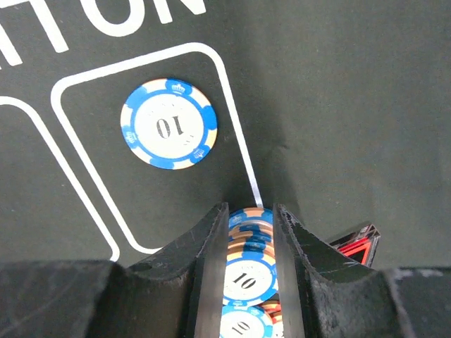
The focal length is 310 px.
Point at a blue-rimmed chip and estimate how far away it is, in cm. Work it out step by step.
Location: (169, 124)
Edge pixels: (120, 124), (216, 124)
Size in pixels = 216 - 120 = 96 px
Real size ≈ 4.0 cm
Distance from the camera = focal length · real size / size in pixels = 310 · 4.0 / 96 = 12.9 cm
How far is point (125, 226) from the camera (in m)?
0.15
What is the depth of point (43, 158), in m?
0.13
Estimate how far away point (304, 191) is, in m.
0.15
